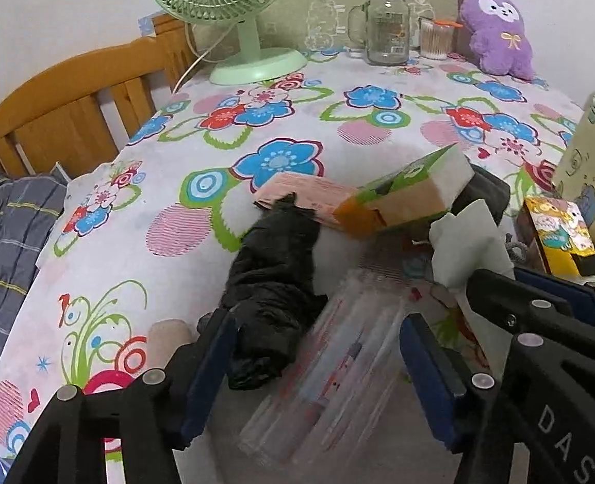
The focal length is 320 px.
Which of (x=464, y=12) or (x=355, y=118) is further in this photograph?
(x=464, y=12)

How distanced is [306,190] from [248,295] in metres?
0.109

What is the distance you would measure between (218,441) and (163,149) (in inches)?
12.08

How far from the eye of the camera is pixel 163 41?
513mm

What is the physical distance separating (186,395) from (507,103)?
1.548 feet

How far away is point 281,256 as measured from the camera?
16.1cm

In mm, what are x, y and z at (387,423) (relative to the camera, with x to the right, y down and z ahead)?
(40, 84, 124)

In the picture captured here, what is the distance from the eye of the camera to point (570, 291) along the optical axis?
0.084m

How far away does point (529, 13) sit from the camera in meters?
0.420

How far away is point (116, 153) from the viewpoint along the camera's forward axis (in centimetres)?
74.7

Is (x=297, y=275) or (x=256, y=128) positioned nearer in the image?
(x=297, y=275)

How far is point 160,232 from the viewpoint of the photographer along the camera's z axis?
0.233 metres

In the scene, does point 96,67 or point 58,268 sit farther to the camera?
point 96,67

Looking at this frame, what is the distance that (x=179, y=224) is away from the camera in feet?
0.773

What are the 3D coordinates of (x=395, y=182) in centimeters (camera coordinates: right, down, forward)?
(4.9, -3.0, 15.3)

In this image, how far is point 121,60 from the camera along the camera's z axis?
53.9 cm

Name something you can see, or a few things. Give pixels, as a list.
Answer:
- clear packet (333,368)

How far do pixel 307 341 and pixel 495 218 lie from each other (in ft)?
0.443
